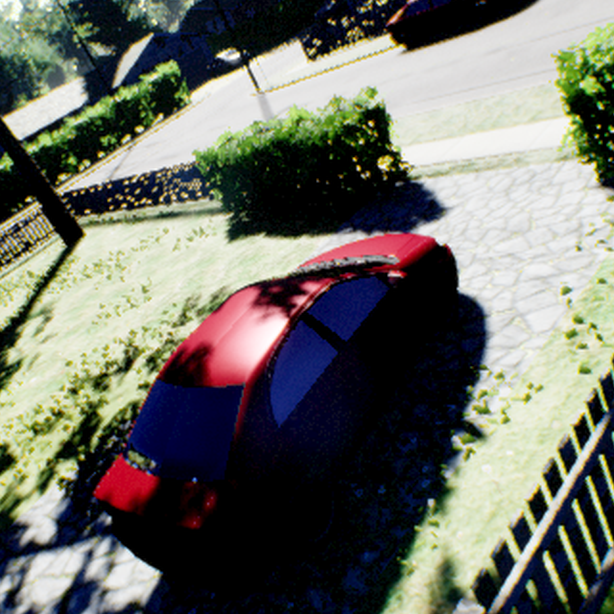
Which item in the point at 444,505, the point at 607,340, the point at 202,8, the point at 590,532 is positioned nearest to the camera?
the point at 590,532

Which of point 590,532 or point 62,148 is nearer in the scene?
point 590,532

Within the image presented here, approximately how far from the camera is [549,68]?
13.9 m

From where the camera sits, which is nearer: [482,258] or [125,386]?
[482,258]

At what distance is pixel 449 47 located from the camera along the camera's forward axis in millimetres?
20315

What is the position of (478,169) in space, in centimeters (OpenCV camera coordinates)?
(289, -238, 1081)

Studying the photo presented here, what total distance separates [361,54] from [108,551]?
81.0 ft

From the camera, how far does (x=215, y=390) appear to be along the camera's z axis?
530 cm

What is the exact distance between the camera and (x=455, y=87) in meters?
16.0

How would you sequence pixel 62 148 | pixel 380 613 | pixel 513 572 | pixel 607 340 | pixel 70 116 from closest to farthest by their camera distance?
pixel 513 572 → pixel 380 613 → pixel 607 340 → pixel 62 148 → pixel 70 116

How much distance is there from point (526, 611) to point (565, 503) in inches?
24.2

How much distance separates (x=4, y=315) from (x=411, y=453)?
1484 cm

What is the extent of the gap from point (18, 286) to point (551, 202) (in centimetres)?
1649

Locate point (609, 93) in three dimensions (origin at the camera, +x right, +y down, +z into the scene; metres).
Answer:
(3.69, -2.67, 7.93)

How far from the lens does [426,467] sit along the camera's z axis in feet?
18.6

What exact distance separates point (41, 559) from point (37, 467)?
7.02 feet

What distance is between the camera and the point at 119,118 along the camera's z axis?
4184 cm

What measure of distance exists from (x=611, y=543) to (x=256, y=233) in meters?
9.91

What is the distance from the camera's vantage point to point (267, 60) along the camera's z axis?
45291 millimetres

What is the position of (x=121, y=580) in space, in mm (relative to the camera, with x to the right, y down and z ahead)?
(-1884, 2741, 6106)

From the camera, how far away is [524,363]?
20.8 ft

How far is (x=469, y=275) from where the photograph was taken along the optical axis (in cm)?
815

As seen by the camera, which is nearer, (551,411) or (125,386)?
(551,411)
